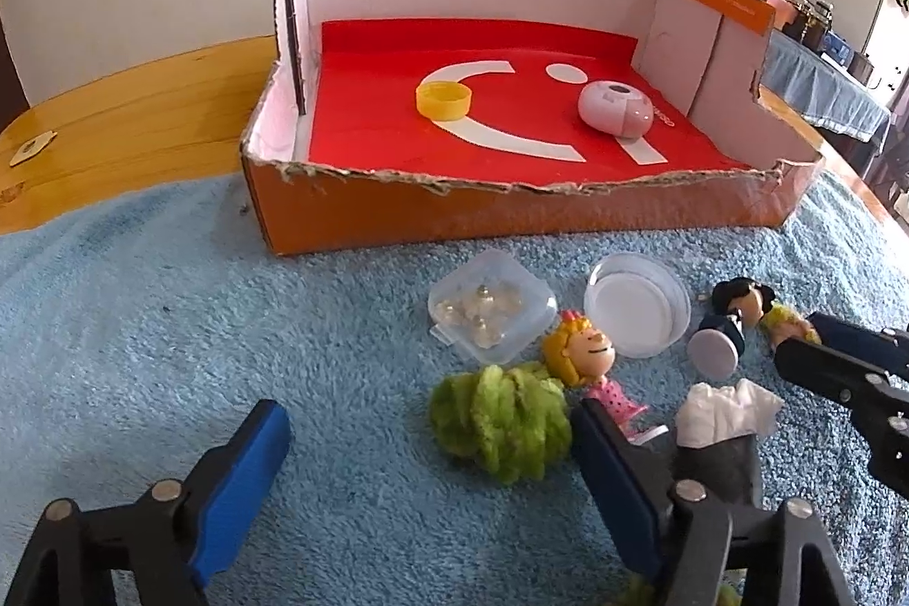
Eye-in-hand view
If the arm must grab whichever item is horizontally nearer the right edge of the image, which does it take, the yellow bottle cap at x=441, y=100 or the pink rounded gadget?
a) the yellow bottle cap b) the pink rounded gadget
-> b)
If the arm slides the yellow bottle cap at x=441, y=100 to the right in the image, does that move it away from or toward the pink rounded gadget?
a) toward b) away from
-> a)
Of two statements, 'the light blue fleecy towel at x=103, y=343 is left of the centre' and 'the light blue fleecy towel at x=103, y=343 is right of the centre', which is false, the second or the first?
a) the first b) the second
-> b)
Would the yellow bottle cap at x=441, y=100 need a longer hook than the green pompom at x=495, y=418 to pull it in to the camera?
a) no b) yes
-> b)
